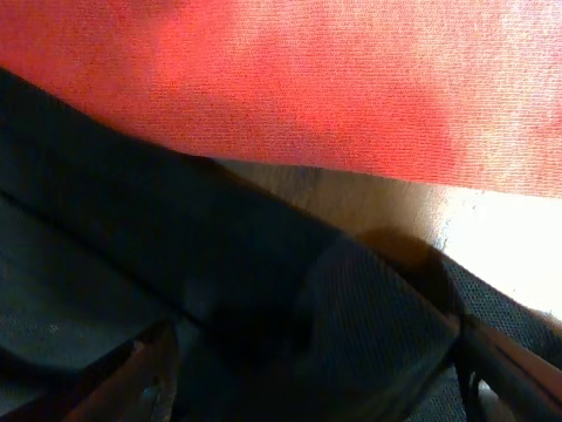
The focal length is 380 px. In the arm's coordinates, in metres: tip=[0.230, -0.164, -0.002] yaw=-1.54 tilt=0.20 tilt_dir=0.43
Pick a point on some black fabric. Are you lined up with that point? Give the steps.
Black fabric: at (108, 238)
Spot straight below the gripper: (313, 348)
Offset right in the picture ≈ -0.052 m
Offset up in the picture ≈ 0.026 m
Picture right, in the arm's axes = (cos(yaw), sin(yaw)) = (cos(-1.54), sin(-1.54)) = (0.031, -1.000)
Picture up, in the arm's axes = (-sin(yaw), cos(yaw)) = (1.000, 0.031)
Move = offset right × picture right + offset up × picture up = -0.052 × (0.031, -1.000) + 0.026 × (1.000, 0.031) = (0.024, 0.053) m
Target = tip + move = (0.230, -0.164) + (0.024, 0.053) = (0.254, -0.111) m
Distance to move = √(0.024² + 0.053²) = 0.058 m
Lined up (within 0.02 m)? 0.058 ≥ 0.02, so no
